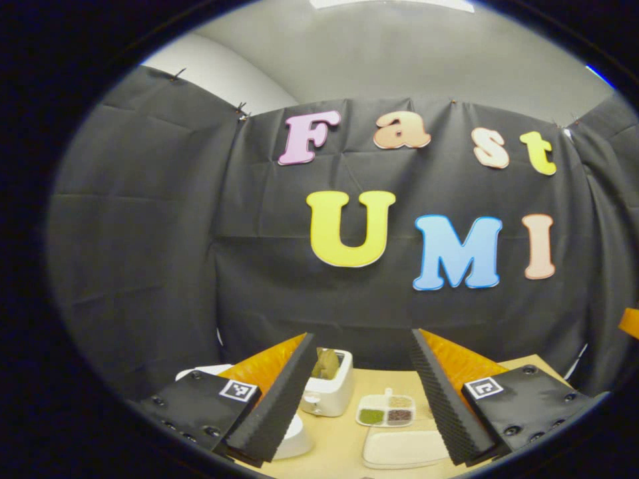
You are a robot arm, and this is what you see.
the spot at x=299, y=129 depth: 93.6 centimetres.
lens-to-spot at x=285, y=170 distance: 93.2 centimetres.
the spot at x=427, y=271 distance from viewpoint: 68.7 centimetres.
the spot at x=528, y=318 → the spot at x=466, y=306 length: 34.6 centimetres.
